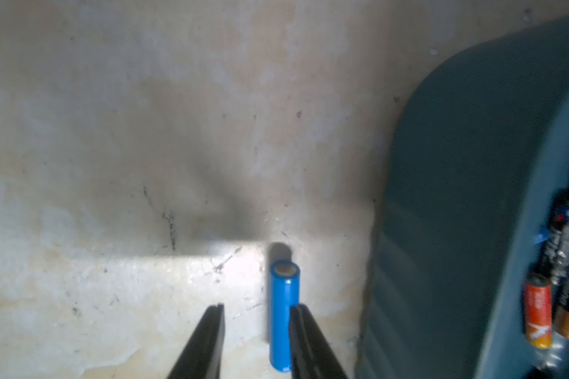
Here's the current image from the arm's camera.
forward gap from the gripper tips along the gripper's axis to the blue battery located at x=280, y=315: 0.013m
